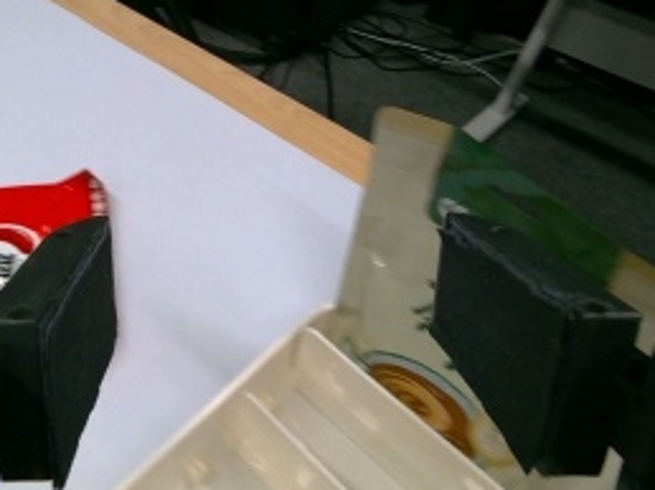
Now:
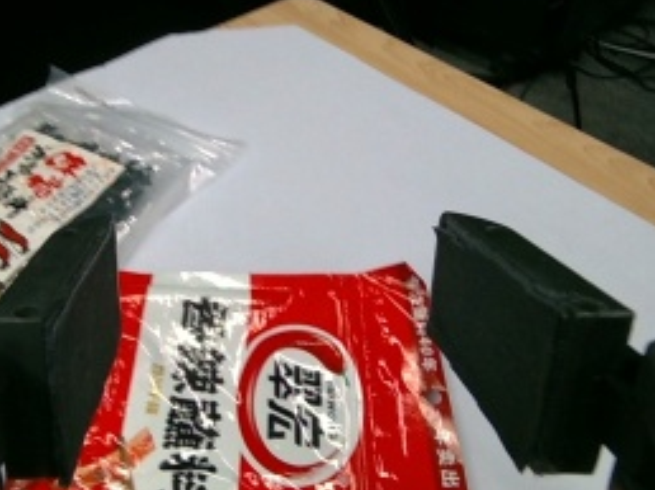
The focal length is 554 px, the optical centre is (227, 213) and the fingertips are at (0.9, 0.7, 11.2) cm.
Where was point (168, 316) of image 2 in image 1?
out of view
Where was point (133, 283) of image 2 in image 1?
out of view
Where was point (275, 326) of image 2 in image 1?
out of view
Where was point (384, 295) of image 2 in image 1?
[73, 196]
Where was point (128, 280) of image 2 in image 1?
out of view
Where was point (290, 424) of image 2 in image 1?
out of view
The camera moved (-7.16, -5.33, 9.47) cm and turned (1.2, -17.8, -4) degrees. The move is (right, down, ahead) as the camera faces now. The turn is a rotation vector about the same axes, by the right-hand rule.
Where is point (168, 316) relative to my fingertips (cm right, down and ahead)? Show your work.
In image 1: out of view, so can't triangulate
Depth by eye: about 30.6 cm
Right of the camera = (x - centre x) * depth / focal length = (168 - 227) * 30.6 / 554 = -3.3 cm
Down from the camera = (y - centre y) * depth / focal length = (316 - 213) * 30.6 / 554 = 5.7 cm
From the fingertips = (right, down, depth) - fingertips = (-3.3, 5.7, 30.6) - (0.9, 0.7, 11.2) = (-4.2, 5.0, 19.4) cm
Between the fingers? no
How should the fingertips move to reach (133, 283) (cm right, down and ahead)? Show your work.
In image 1: out of view, so can't triangulate
Depth by eye: about 32.4 cm
Right of the camera = (x - centre x) * depth / focal length = (133 - 227) * 32.4 / 554 = -5.5 cm
Down from the camera = (y - centre y) * depth / focal length = (283 - 213) * 32.4 / 554 = 4.1 cm
From the fingertips = (right, down, depth) - fingertips = (-5.5, 4.1, 32.4) - (0.9, 0.7, 11.2) = (-6.4, 3.4, 21.2) cm
Between the fingers? no
